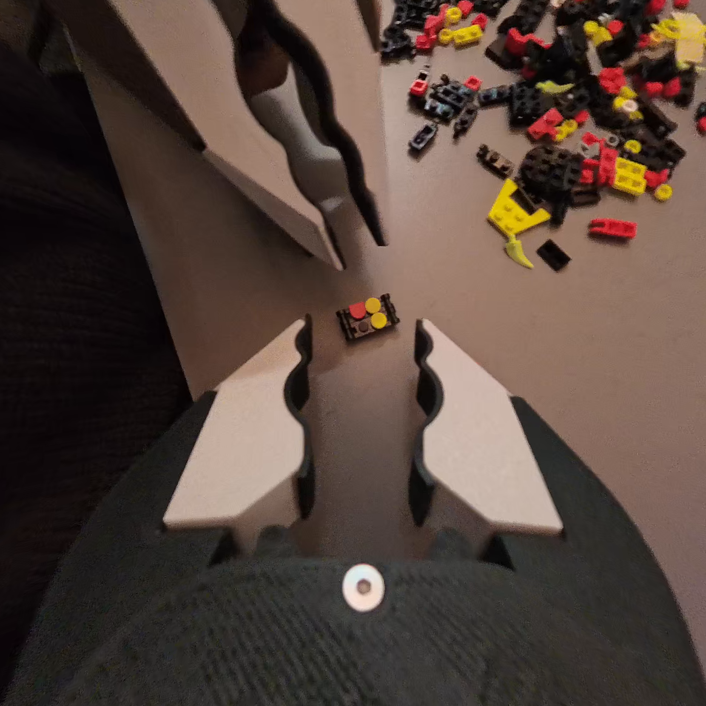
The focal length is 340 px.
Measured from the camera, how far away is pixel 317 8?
107 millimetres

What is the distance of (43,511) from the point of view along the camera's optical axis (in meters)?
0.128

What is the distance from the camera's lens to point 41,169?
139 millimetres

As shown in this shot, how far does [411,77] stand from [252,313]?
169mm

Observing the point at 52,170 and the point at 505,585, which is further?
the point at 52,170

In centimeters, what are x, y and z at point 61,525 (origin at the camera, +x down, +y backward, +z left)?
(6.3, -13.0, 10.6)

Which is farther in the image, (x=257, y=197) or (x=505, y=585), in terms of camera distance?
(x=257, y=197)

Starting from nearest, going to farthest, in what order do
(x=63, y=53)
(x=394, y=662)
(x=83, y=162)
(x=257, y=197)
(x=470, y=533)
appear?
(x=394, y=662), (x=470, y=533), (x=257, y=197), (x=83, y=162), (x=63, y=53)

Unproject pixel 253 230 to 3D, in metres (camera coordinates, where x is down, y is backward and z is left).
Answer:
(-0.067, -0.190, 0.054)

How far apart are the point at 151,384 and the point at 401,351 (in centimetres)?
12.1

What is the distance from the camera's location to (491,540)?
0.063 meters

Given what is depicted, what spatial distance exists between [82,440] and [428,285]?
169 mm

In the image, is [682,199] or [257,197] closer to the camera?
[257,197]

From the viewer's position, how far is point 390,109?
0.198m

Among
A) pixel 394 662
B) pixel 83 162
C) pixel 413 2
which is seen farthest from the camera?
pixel 413 2

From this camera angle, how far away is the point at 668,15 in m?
0.200

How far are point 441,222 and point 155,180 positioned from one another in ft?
0.529

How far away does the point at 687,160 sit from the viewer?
0.611 feet

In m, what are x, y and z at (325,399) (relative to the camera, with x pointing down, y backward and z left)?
(0.024, -0.175, 0.013)

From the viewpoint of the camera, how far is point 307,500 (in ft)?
0.253

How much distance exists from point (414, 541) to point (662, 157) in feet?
0.811

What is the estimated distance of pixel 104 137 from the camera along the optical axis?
0.660 feet

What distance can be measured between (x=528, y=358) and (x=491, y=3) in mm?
215
